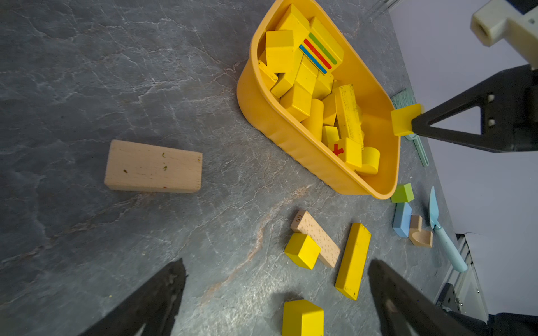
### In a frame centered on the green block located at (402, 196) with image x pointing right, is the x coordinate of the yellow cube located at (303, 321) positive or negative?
Negative.

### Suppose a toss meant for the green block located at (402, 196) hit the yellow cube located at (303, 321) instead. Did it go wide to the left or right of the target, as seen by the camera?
Left.

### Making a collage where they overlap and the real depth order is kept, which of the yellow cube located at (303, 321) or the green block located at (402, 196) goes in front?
The yellow cube.

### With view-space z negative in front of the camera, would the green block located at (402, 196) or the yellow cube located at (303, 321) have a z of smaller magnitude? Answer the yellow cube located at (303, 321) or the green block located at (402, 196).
The yellow cube.

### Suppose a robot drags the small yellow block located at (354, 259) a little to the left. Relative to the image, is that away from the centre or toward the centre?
Toward the centre.

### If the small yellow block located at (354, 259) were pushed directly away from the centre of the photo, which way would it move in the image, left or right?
Right.

